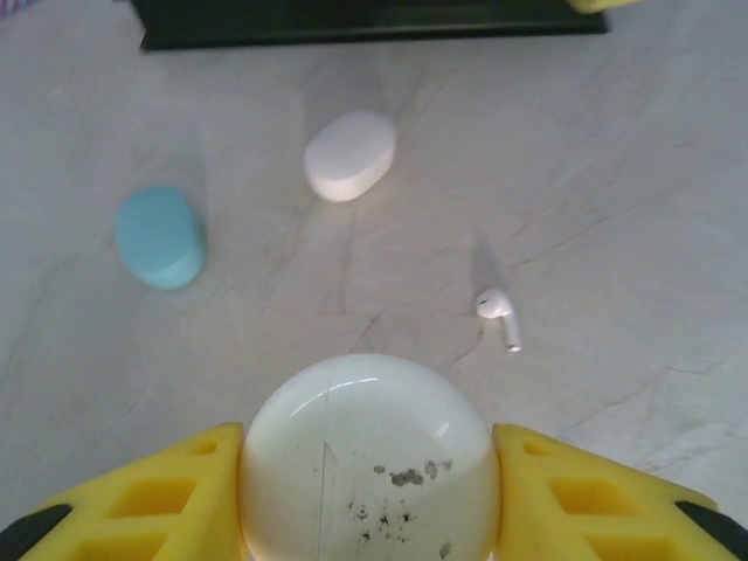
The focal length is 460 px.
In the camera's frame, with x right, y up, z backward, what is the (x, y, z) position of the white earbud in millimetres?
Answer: 63, -11, -231
